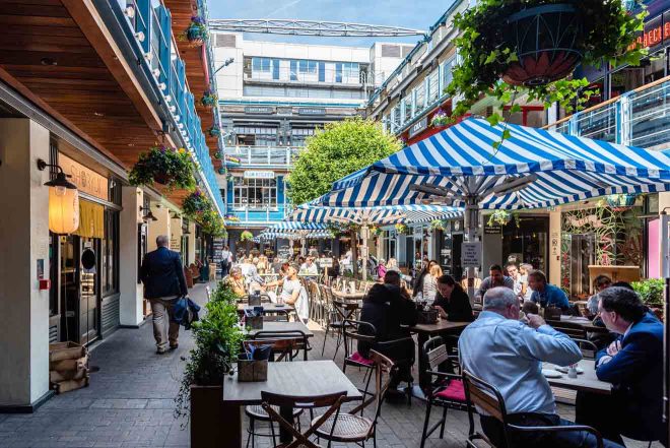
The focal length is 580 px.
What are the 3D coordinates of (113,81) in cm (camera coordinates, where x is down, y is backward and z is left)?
(-139, -571, 217)

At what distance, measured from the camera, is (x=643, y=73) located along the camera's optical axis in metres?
14.3

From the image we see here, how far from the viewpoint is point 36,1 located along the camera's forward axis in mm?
3895

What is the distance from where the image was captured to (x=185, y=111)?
1159cm

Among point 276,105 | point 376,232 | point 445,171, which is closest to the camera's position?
point 445,171

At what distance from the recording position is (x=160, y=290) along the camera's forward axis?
373 inches

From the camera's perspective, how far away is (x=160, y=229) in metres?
17.4

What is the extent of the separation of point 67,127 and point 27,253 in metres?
2.18

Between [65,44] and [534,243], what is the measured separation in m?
18.7

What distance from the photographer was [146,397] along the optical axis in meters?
6.96

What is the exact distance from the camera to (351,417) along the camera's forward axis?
454cm

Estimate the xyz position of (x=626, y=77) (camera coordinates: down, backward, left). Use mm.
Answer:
(-3714, -14797, -7415)

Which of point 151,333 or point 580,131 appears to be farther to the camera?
point 580,131

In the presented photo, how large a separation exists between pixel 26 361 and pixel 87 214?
12.3 ft

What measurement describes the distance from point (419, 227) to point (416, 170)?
24.4m

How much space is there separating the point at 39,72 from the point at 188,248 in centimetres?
2208

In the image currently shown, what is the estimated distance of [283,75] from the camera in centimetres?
5828

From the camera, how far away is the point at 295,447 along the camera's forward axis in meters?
3.88

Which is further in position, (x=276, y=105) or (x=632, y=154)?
(x=276, y=105)

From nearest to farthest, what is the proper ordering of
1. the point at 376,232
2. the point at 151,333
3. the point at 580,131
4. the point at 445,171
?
the point at 445,171, the point at 151,333, the point at 580,131, the point at 376,232

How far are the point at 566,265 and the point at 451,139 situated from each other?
12.8 metres

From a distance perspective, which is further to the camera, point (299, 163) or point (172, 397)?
point (299, 163)

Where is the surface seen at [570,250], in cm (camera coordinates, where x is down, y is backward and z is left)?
(81, -1795, -724)
